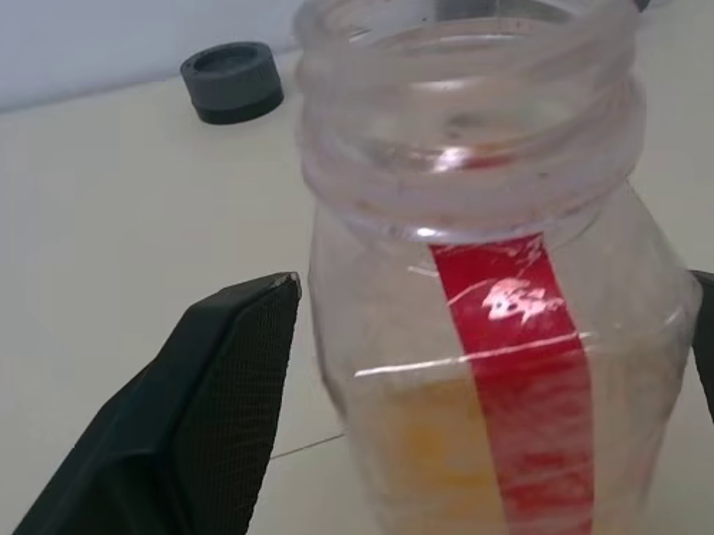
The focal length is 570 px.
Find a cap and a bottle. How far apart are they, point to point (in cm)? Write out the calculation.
Cap: at (232, 77), depth ≈ 34.9 cm
Bottle: at (537, 399), depth ≈ 7.2 cm
Offset in the image plane ≈ 18.6 cm
Depth offset = 34.9 - 7.2 = 27.7 cm
Total distance = √(offset in the image plane² + depth offset²) = √(18.6² + 27.7²) = 33.4 cm
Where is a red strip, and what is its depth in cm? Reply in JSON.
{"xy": [508, 306], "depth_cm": 7.2}
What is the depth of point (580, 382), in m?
0.073
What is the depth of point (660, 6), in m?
0.426
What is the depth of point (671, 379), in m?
0.087
